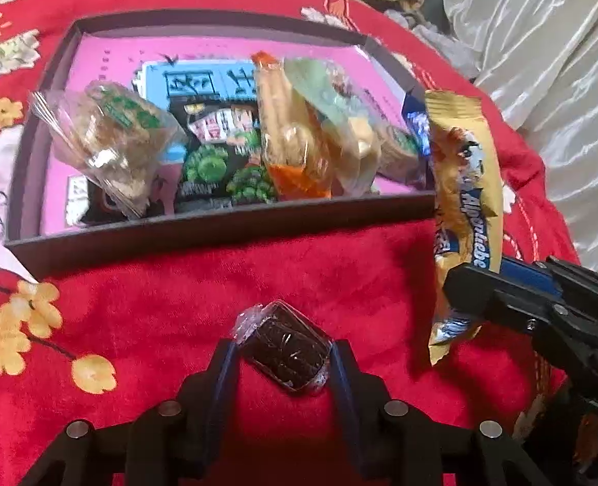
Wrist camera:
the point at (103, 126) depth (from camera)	9.5 cm
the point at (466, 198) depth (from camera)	10.9 cm
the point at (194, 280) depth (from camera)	12.3 cm
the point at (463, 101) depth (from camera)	10.4 cm
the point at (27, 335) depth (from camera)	8.3 cm
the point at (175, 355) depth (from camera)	11.2 cm
